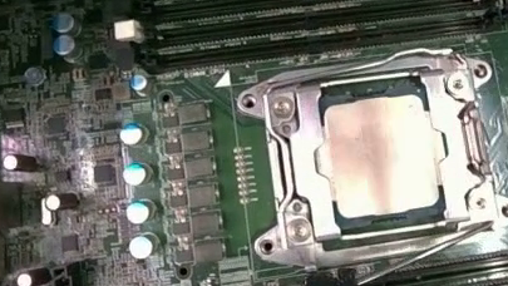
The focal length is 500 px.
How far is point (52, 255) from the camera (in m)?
0.184
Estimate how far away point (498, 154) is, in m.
0.197
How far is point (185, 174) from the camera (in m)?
0.189
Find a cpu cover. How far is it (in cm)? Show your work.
Pixel: (295, 163)
Opposite edges: (272, 177), (483, 138)
Size in pixels = √((483 - 272)² + (177 - 138)²) = 215 px
Real size ≈ 8.3 cm
Distance = focal length · real size / size in pixels = 500 · 8.3 / 215 = 19.3 cm
